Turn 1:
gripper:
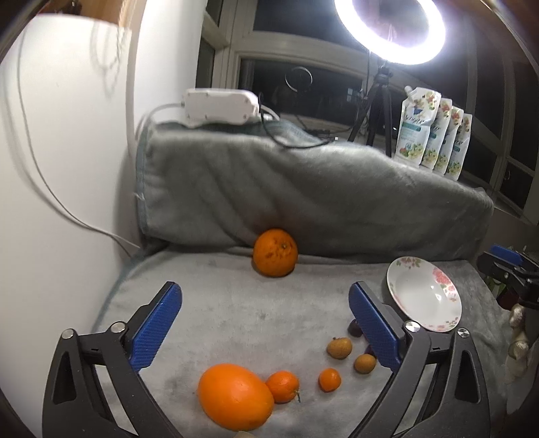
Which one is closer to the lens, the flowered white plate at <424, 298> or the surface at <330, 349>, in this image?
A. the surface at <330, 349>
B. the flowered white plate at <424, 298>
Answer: A
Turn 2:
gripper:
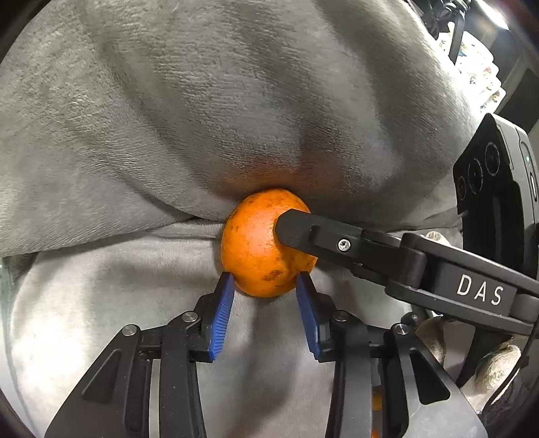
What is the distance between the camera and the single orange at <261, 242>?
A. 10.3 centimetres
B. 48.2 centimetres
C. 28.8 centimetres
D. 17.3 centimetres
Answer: A
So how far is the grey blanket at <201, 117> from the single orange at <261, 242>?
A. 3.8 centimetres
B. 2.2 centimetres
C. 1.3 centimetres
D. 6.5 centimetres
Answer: D
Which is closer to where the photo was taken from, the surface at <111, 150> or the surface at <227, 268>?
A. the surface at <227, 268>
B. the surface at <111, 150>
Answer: B
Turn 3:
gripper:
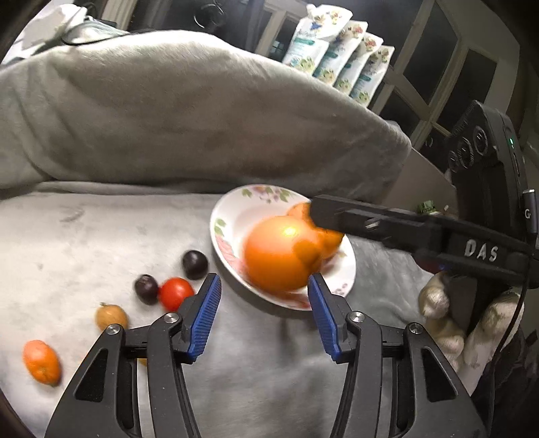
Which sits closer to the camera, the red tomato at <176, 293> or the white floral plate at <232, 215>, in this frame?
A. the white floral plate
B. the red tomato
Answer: B
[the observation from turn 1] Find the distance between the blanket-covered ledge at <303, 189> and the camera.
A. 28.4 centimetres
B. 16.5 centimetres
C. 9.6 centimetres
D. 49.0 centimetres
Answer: A
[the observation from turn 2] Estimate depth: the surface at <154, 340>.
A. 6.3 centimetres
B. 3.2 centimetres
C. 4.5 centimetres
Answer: A
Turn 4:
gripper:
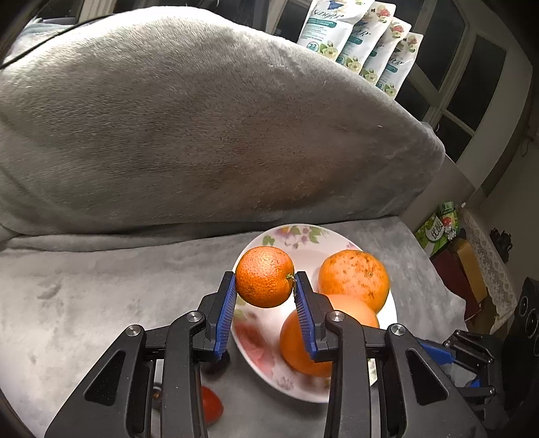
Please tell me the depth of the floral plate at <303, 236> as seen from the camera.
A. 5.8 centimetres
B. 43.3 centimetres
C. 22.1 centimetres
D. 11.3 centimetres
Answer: C
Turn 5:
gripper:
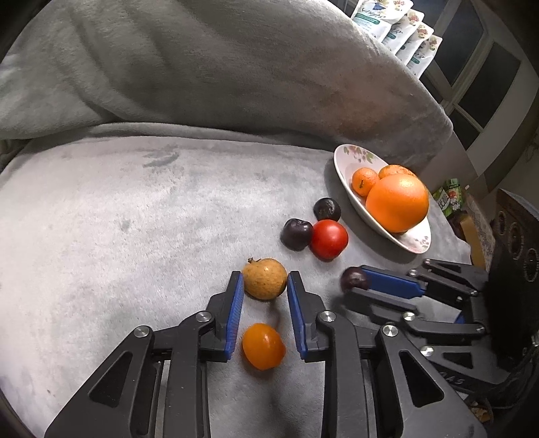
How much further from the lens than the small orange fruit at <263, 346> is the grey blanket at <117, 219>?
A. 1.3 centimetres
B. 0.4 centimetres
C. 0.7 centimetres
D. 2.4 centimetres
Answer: D
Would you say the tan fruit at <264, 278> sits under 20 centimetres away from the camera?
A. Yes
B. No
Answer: A
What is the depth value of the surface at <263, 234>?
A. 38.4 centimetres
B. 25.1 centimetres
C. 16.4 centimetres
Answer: C
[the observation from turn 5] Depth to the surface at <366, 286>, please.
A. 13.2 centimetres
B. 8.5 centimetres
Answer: A
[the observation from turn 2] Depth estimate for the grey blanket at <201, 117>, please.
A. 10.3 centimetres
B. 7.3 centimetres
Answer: B
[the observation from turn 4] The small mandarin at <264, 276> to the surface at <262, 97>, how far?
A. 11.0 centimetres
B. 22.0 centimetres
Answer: A
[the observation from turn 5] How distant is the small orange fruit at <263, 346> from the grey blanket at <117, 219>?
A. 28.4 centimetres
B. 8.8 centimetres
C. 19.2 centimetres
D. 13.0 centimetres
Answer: D
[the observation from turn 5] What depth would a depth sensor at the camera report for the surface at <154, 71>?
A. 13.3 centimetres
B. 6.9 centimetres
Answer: A
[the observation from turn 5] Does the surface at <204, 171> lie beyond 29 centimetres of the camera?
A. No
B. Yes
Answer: A
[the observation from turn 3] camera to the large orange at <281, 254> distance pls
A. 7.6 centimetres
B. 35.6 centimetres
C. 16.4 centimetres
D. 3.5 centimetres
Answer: C
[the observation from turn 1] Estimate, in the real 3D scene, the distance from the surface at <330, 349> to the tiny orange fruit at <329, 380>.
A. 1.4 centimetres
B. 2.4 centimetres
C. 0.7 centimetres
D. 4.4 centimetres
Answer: D
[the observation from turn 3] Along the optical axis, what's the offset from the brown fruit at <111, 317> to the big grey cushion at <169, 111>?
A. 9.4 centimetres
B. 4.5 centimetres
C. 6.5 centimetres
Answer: C
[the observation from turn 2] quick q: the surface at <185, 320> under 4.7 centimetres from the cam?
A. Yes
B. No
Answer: B
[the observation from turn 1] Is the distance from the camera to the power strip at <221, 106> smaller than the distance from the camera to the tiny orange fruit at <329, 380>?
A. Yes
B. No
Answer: B
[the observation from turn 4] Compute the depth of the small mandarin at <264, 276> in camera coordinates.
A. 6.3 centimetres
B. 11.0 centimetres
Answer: B
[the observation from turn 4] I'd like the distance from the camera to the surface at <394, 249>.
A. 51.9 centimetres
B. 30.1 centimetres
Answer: B
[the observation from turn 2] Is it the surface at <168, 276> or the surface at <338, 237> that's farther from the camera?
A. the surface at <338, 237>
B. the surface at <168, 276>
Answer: B
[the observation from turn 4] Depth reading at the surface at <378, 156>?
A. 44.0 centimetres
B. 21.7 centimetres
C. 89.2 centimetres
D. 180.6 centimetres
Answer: B
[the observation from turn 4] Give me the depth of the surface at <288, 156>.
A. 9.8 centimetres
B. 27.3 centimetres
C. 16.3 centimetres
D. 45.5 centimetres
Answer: C
